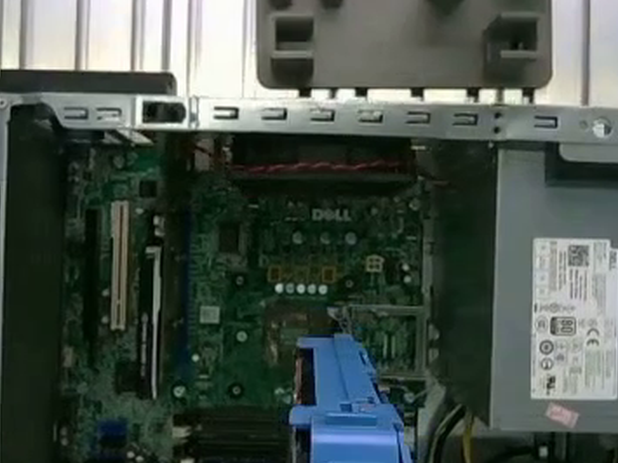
From where the picture was taken, the blue carrier at [354, 446] is about 13 centimetres away.
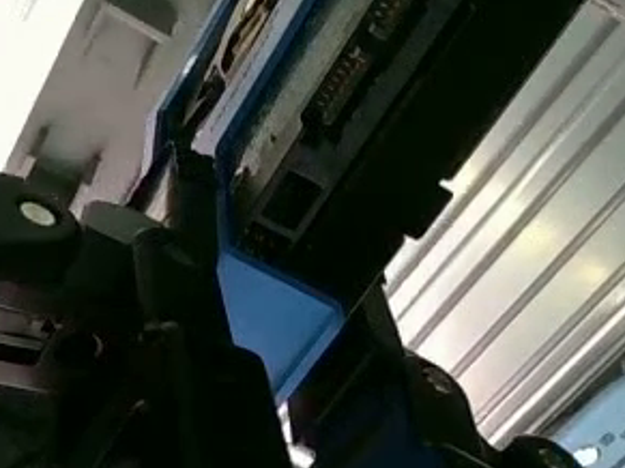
From where the picture was taken, point [198, 3] is about 46 centimetres away.
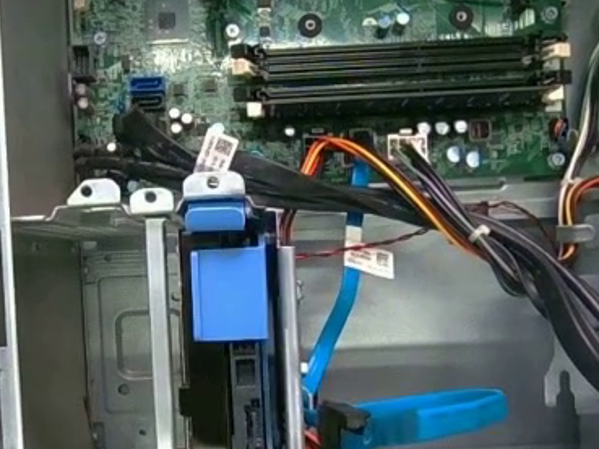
From where the picture was taken, the drive cage at [90, 363] is about 33 centimetres away.
